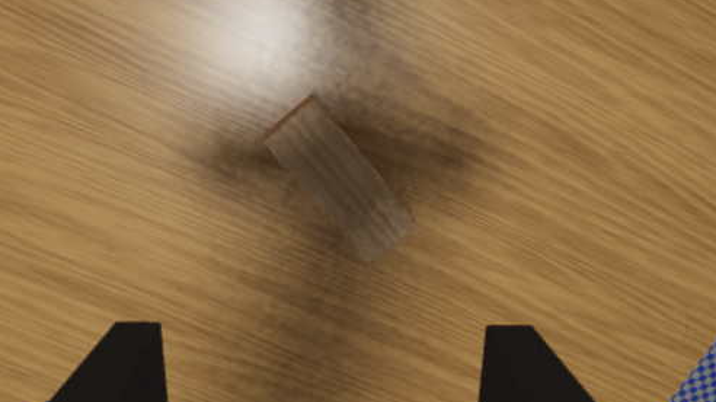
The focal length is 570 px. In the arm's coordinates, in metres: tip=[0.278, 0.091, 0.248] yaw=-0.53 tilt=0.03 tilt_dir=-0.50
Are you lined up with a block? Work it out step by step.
Block: pixel (339, 179)
Going straight down, the gripper lands at: (311, 166)
Offset right in the picture ≈ 0.013 m
Offset up in the picture ≈ -0.006 m
Picture right, in the arm's axes = (cos(yaw), sin(yaw)) = (cos(-0.53), sin(-0.53)) = (0.863, -0.506)
Picture up, in the arm's axes = (-sin(yaw), cos(yaw)) = (0.506, 0.863)
Move = offset right × picture right + offset up × picture up = 0.013 × (0.863, -0.506) + (-0.006) × (0.506, 0.863) = (0.008, -0.012) m
Goal = tip + move = (0.278, 0.091) + (0.008, -0.012) = (0.286, 0.079) m
Length of the move = √(0.008² + (-0.012)²) = 0.014 m
Lined up (within 0.02 m)? 0.014 < 0.02, so yes
